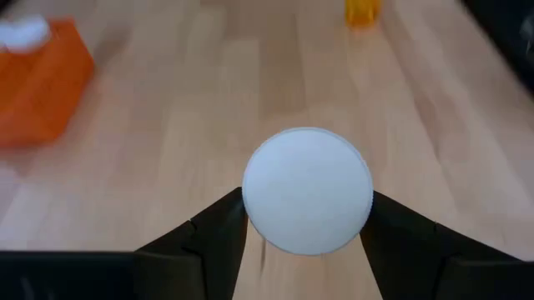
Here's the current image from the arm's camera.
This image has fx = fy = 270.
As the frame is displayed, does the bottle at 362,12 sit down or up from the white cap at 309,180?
Up
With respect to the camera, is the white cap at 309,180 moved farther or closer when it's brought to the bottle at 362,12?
Farther
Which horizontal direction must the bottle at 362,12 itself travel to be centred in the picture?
Left
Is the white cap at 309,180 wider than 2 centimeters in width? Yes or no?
Yes
